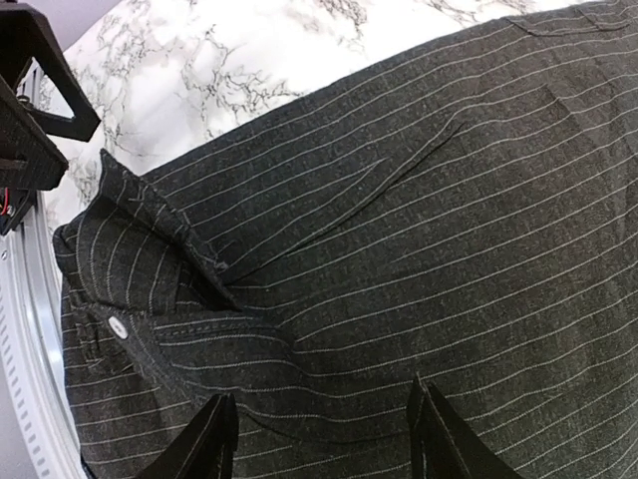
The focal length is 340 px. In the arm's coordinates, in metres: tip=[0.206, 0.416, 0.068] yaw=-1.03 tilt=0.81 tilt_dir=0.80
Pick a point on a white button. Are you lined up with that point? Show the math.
White button: pixel (116, 324)
Where the gripper would land if lowered vertically: (343, 390)
Offset right in the picture ≈ -0.092 m
Offset up in the picture ≈ 0.026 m
Picture right, in the arm's axes = (cos(yaw), sin(yaw)) = (cos(-1.03), sin(-1.03)) = (0.515, -0.857)
Picture up, in the arm's axes = (-sin(yaw), cos(yaw)) = (0.857, 0.515)
Move = offset right × picture right + offset up × picture up = -0.092 × (0.515, -0.857) + 0.026 × (0.857, 0.515) = (-0.025, 0.092) m
New position = tip + move = (0.206, 0.416) + (-0.025, 0.092) = (0.181, 0.508) m
Distance to move = √((-0.025)² + 0.092²) = 0.095 m
Lined up (within 0.02 m)? 0.095 ≥ 0.02, so no
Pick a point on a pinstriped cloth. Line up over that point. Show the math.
Pinstriped cloth: pixel (426, 219)
Where the gripper would land if lowered vertically: (343, 390)
Offset right in the picture ≈ 0.042 m
Offset up in the picture ≈ 0.075 m
Picture right, in the arm's axes = (cos(yaw), sin(yaw)) = (cos(-1.03), sin(-1.03)) = (0.515, -0.857)
Picture up, in the arm's axes = (-sin(yaw), cos(yaw)) = (0.857, 0.515)
Move = offset right × picture right + offset up × picture up = 0.042 × (0.515, -0.857) + 0.075 × (0.857, 0.515) = (0.086, 0.003) m
New position = tip + move = (0.206, 0.416) + (0.086, 0.003) = (0.292, 0.419) m
Distance to move = √(0.086² + 0.003²) = 0.086 m
Lined up before moving (within 0.02 m)? 0.086 ≥ 0.02, so no
